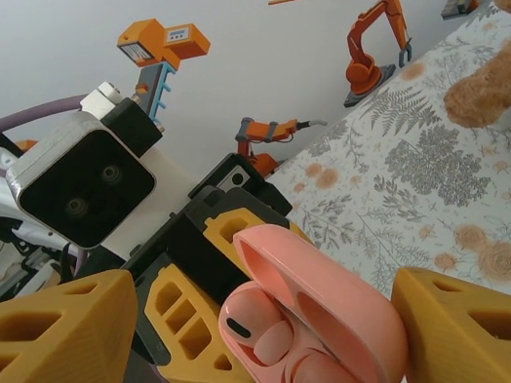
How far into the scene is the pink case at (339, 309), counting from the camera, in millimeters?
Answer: The camera is 80 mm from the pink case at (339, 309).
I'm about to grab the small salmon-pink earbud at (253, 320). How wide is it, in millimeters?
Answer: Roughly 14 mm.
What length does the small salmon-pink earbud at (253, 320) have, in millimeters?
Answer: Best guess, 22 mm.
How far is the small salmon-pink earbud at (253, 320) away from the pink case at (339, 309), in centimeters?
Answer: 3.5 cm or so.
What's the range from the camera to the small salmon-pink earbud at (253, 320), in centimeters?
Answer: It's about 10.6 cm away.
